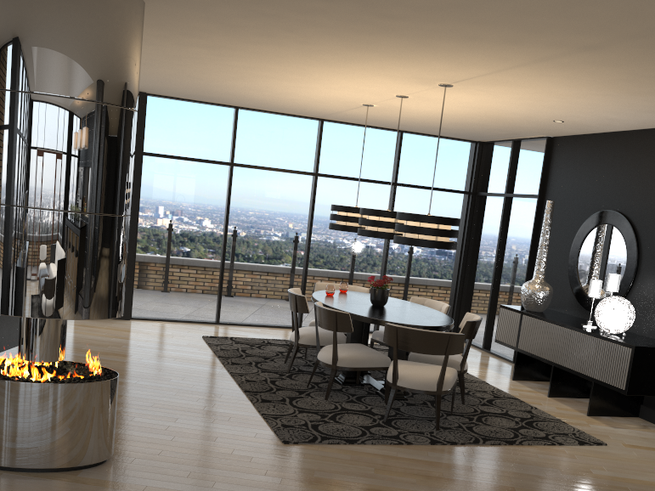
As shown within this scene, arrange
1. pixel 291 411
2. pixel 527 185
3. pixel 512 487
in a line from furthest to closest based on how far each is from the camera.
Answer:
pixel 527 185 → pixel 291 411 → pixel 512 487

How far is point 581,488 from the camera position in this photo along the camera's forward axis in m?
4.89

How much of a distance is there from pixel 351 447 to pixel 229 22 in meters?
2.95

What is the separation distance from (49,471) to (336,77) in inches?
156

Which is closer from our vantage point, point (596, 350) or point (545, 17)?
point (545, 17)

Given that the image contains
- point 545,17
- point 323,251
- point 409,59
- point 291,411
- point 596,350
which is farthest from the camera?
point 323,251

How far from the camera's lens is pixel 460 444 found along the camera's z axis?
219 inches

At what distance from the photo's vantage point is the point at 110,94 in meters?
4.12

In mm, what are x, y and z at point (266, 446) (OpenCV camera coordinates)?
(-418, 1372, 5022)

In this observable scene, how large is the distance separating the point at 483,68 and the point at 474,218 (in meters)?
5.11

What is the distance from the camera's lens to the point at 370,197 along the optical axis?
10.1 meters

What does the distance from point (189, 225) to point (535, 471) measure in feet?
18.5

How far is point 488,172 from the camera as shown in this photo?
10245 mm

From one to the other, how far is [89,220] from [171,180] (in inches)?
207

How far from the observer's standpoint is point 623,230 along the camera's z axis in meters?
7.58

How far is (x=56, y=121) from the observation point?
4003mm

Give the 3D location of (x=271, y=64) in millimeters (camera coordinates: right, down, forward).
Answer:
(-453, -1453, 6219)

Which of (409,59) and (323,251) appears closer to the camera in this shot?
(409,59)

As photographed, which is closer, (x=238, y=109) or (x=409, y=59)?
(x=409, y=59)

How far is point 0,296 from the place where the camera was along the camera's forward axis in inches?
159

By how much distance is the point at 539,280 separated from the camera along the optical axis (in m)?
8.20

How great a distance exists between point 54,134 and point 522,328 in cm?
556

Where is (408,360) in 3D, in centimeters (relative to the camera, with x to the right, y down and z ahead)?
(73, 105, 676)
